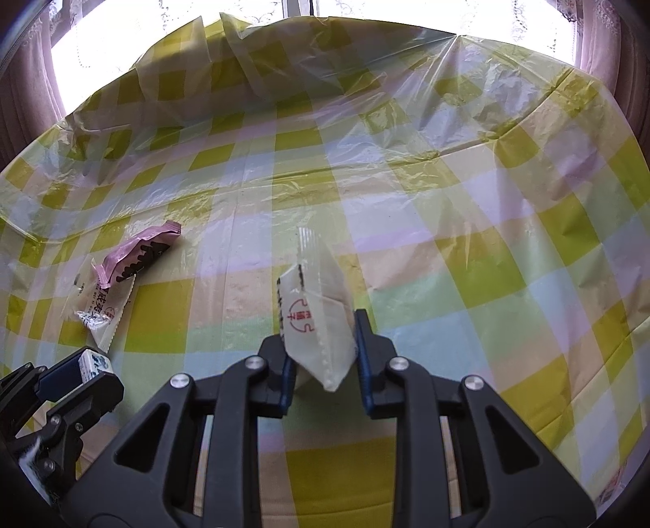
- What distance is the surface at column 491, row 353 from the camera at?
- Roughly 11.0 cm.
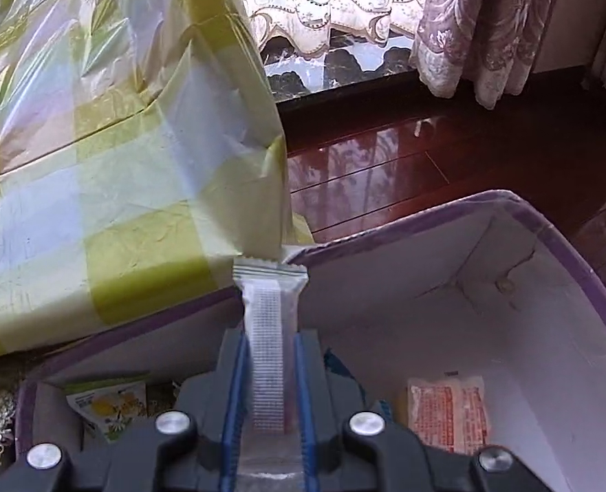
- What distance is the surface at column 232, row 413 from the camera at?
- Roughly 8.5 cm.
